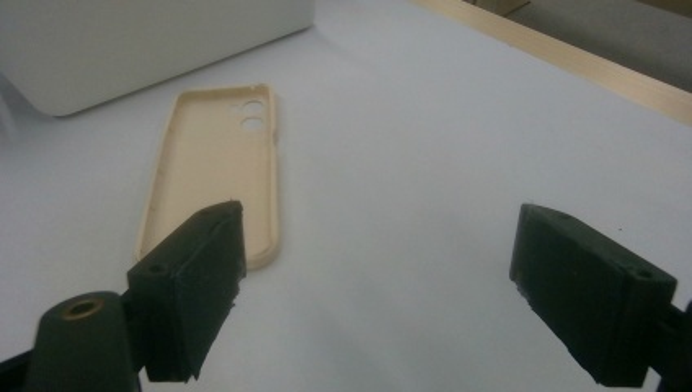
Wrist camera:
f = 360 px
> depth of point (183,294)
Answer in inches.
2.6
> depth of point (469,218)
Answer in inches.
8.9
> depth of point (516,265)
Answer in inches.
3.7
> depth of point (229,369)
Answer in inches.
6.7
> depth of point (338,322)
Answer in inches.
7.2
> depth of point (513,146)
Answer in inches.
10.5
